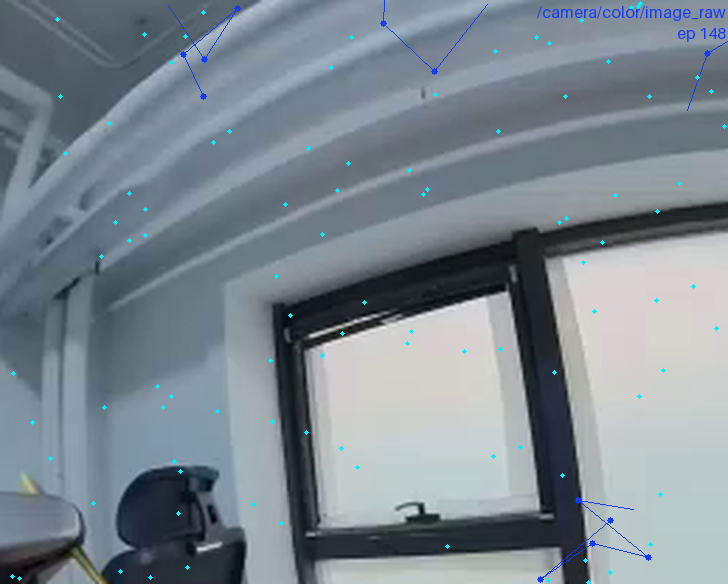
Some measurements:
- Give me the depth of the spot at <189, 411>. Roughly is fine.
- about 4 ft
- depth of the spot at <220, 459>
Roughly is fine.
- about 4 ft
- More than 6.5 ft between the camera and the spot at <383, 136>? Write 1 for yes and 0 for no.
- 0
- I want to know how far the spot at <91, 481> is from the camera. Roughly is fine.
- about 4 ft
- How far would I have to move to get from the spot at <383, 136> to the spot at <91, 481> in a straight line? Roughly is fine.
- about 5 ft
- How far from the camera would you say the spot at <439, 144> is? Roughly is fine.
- about 4 ft
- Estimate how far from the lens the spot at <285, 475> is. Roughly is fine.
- about 4 ft
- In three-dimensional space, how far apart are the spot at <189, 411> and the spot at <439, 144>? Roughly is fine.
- about 4 ft
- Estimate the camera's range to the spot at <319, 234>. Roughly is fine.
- about 4 ft
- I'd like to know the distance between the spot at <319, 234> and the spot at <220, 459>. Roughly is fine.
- about 2 ft
